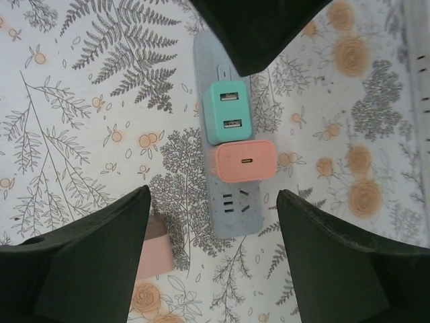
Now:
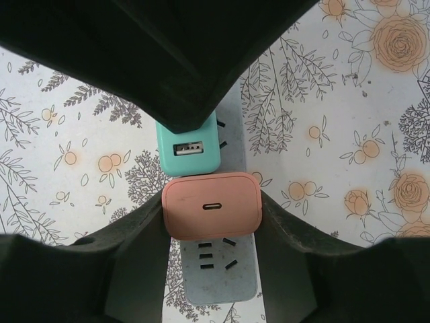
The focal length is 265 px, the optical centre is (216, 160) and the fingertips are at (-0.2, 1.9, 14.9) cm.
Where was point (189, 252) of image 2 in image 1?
[216, 200]
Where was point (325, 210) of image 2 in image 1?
[304, 173]
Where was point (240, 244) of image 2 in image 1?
[251, 194]
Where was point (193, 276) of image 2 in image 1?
[220, 218]
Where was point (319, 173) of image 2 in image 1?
[299, 147]
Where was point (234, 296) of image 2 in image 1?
[247, 230]
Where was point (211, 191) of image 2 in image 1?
[247, 151]
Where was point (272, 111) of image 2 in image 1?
[267, 102]
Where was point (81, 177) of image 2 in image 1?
[126, 151]
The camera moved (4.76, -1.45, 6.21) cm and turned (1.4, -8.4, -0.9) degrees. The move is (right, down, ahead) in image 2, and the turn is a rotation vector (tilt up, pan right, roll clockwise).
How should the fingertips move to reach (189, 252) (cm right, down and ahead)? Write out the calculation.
In image 1: (216, 200)
Lens distortion: small
Without the rotation = (216, 200) rotated by (-1.4, 8.4, 0.9) degrees = (255, 207)
Parallax in x = 255 − 189 = 66 px
Pixels from centre = 255 − 216 = 39 px
Depth = (focal length × move right − pixels from centre × move ahead) / parallax = (265 × 4.76 − 39 × 6.21) / 66 = (1261.4 − 242.19) / 66 = 1019.21 / 66 = 15.4 cm
Right of the camera = (x − centre x) × depth / focal length = (189 − 216) × 15.4 / 265 = -1.6 cm
Down from the camera = (y − centre y) × depth / focal length = (252 − 160) × 15.4 / 265 = 5.3 cm
From the fingertips = (right, down, depth) − fingertips = (-1.6, 5.3, 15.4) − (-0.2, 1.9, 14.9) = (-1.4, 3.4, 0.5) cm
Would the fingertips close on that exact spot? no
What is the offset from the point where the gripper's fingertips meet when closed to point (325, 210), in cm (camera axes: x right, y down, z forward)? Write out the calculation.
In image 1: (304, 173)
Lens distortion: small
Without the rotation = (304, 173) rotated by (-1.4, 8.4, 0.9) degrees = (350, 182)
Parallax in y = 182 − 210 = -28 px
Pixels from centre = 182 − 160 = 22 px
Depth = (focal length × move down − pixels from centre × move ahead) / parallax = (265 × (-1.45) − 22 × 6.21) / (-28) = (-384.25 − 136.62) / (-28) = -520.87 / (-28) = 18.6 cm
Right of the camera = (x − centre x) × depth / focal length = (325 − 216) × 18.6 / 265 = 7.7 cm
Down from the camera = (y − centre y) × depth / focal length = (210 − 160) × 18.6 / 265 = 3.5 cm
From the fingertips = (right, down, depth) − fingertips = (7.7, 3.5, 18.6) − (-0.2, 1.9, 14.9) = (7.9, 1.6, 3.7) cm
Would the fingertips close on that exact spot? no
